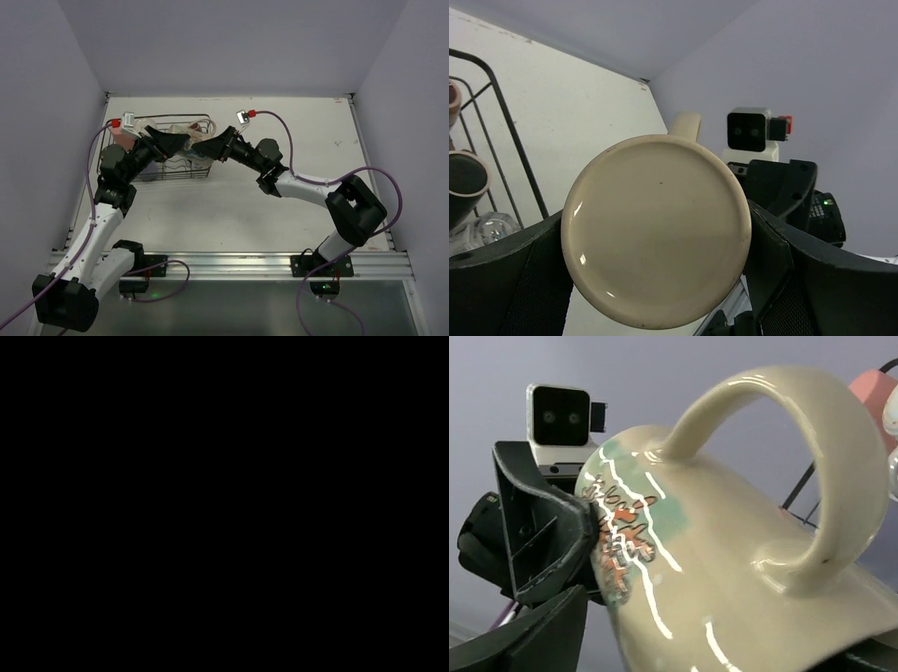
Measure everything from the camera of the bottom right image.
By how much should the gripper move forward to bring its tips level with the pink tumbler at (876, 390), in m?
About 0.275 meters.
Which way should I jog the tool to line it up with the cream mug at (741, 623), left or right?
Right.
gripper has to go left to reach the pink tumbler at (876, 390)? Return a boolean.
False
